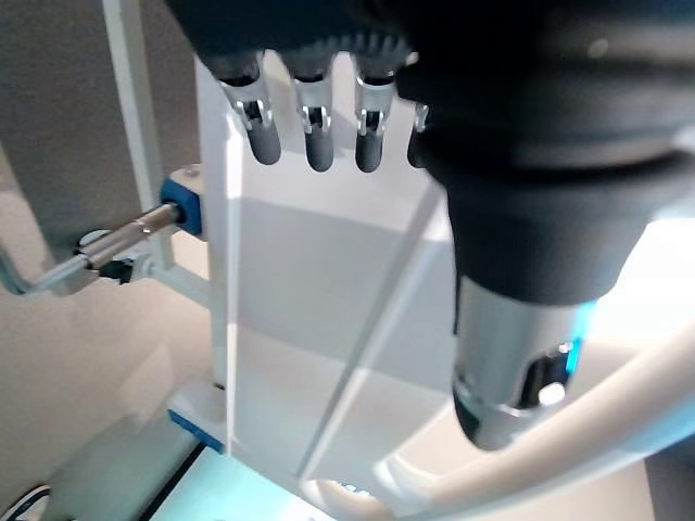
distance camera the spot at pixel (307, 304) 23.8 centimeters
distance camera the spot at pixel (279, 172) 19.1 centimeters
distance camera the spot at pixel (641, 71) 4.2 centimeters
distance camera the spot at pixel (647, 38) 4.0 centimeters
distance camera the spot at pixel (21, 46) 41.2 centimeters
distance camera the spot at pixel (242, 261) 24.3 centimeters
